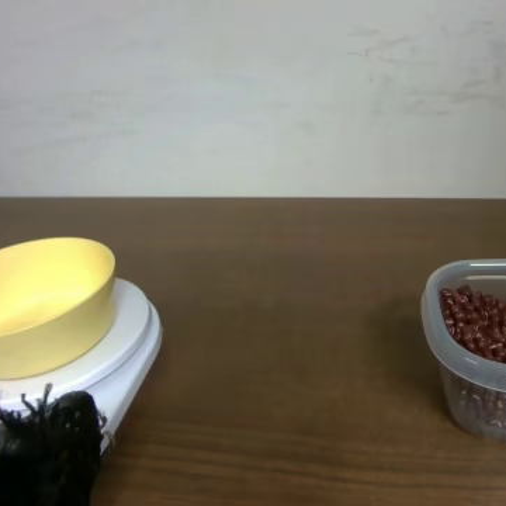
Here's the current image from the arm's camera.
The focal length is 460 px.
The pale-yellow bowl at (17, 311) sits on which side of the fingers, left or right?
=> Left
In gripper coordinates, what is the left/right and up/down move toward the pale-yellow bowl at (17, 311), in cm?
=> 23.1 centimetres to the left; 11.2 centimetres down
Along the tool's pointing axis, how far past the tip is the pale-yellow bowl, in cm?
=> 22.0 centimetres
